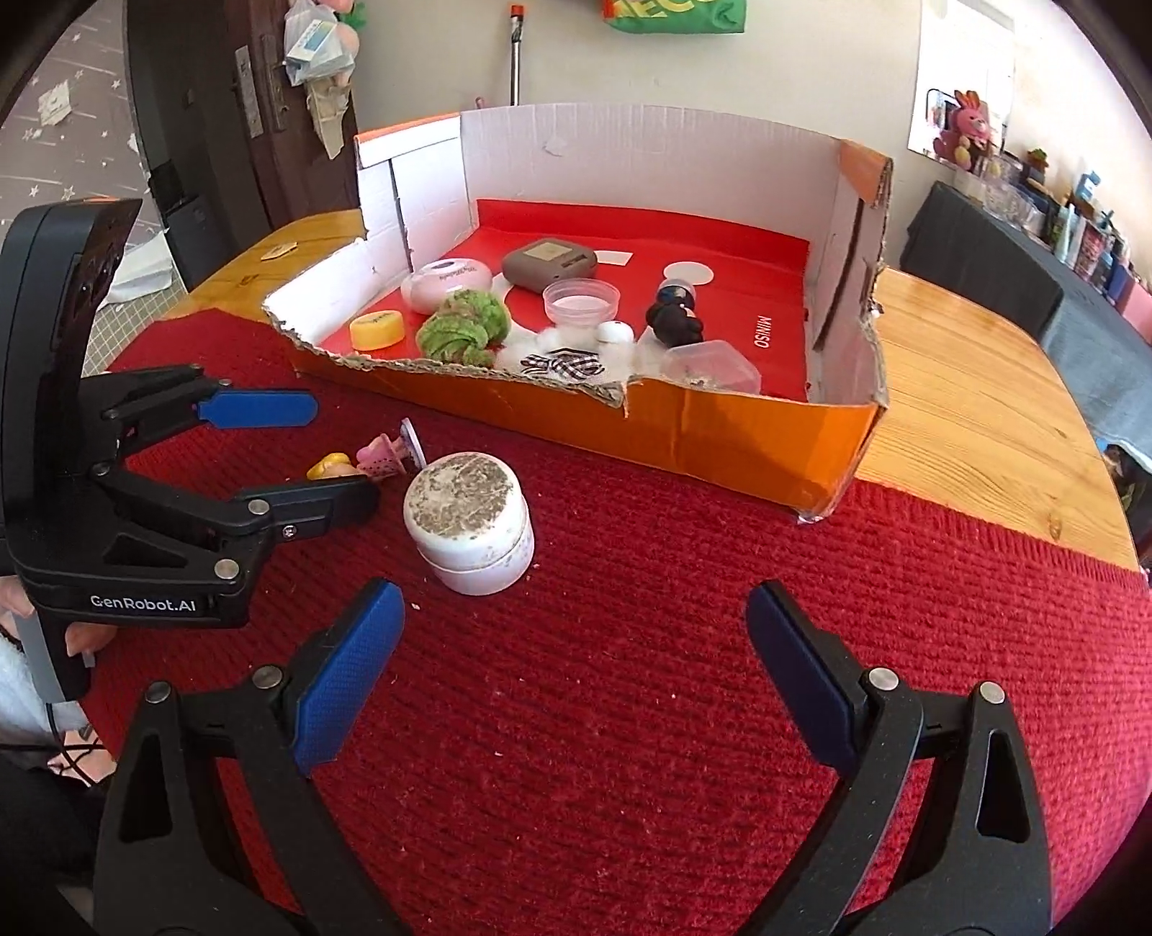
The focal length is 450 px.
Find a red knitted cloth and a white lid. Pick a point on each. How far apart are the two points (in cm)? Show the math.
Red knitted cloth: pixel (574, 752), depth ≈ 9.9 cm
White lid: pixel (466, 511), depth ≈ 11.5 cm
Offset in the image plane ≈ 6.9 cm
Depth offset = 11.5 - 9.9 = 1.6 cm
Straight-line distance = sqrt(offset in the image plane^2 + depth offset^2) = sqrt(6.9^2 + 1.6^2) = 7.1 cm
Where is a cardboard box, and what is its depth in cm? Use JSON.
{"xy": [818, 190], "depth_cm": 21.0}
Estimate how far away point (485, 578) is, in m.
0.123
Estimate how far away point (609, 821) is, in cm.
8.5
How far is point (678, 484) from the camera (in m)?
0.155
